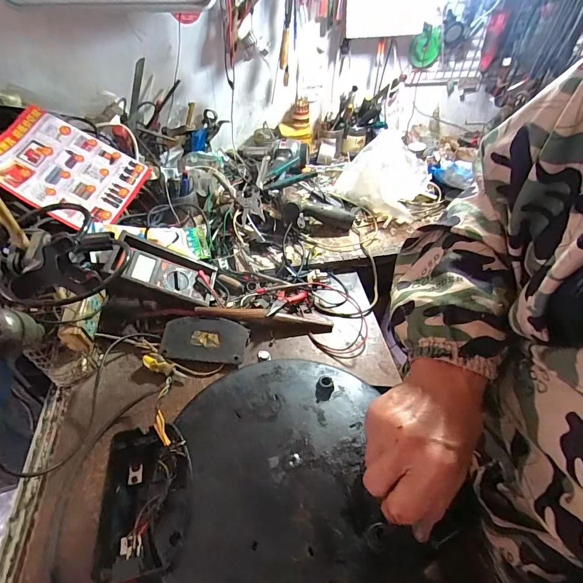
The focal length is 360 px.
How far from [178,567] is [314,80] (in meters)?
1.17

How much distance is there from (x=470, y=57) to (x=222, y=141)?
0.81 meters

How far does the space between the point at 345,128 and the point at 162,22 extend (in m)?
0.56

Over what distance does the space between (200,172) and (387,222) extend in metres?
0.50

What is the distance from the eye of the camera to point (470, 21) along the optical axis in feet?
3.32

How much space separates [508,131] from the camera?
1.063 feet

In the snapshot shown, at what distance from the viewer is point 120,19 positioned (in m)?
0.84

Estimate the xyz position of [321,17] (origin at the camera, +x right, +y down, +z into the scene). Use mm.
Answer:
(79, -717, 944)

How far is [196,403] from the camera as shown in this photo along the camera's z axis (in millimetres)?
503

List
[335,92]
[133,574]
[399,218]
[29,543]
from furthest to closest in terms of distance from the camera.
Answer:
[335,92] → [399,218] → [29,543] → [133,574]

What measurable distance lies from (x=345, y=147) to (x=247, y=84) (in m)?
0.36

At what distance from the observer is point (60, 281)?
1.318 feet

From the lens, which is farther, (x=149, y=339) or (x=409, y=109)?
(x=409, y=109)

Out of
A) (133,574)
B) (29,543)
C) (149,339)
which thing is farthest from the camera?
(149,339)

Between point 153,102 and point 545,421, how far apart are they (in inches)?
45.68

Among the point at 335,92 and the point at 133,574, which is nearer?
the point at 133,574

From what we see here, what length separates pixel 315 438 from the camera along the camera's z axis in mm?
469

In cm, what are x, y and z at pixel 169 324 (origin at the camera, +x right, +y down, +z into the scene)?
(-23.6, 6.3, 69.9)

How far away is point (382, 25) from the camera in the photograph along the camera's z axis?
0.96 m

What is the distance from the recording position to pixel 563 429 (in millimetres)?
267

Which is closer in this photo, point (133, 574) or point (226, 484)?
point (133, 574)

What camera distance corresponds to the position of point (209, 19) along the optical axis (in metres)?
0.94

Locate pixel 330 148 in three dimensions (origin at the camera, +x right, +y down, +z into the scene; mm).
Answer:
(122, -451, 1137)
